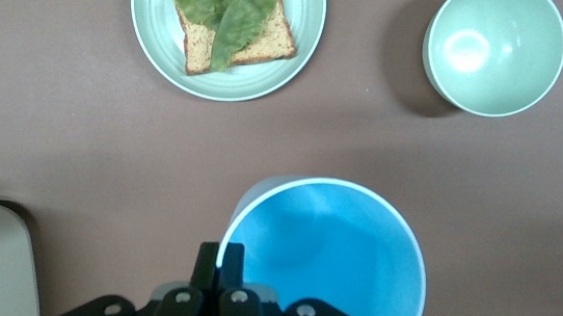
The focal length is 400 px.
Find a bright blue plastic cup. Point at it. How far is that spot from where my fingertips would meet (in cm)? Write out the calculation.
Where the fingertips would meet: pixel (221, 280), depth ≈ 16.4 cm
Bright blue plastic cup: pixel (331, 253), depth ≈ 20.6 cm
Forward = object depth − fingertip depth = 20.6 − 16.4 = 4.2 cm
Right of the fingertips ≈ 5.4 cm
Down from the fingertips ≈ 0.2 cm
Distance = √(forward² + right² + down²) = √(4.2² + 5.4² + 0.2²) = 6.8 cm
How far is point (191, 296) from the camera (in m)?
0.118
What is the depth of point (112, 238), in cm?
45.1
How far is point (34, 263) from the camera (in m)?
0.453
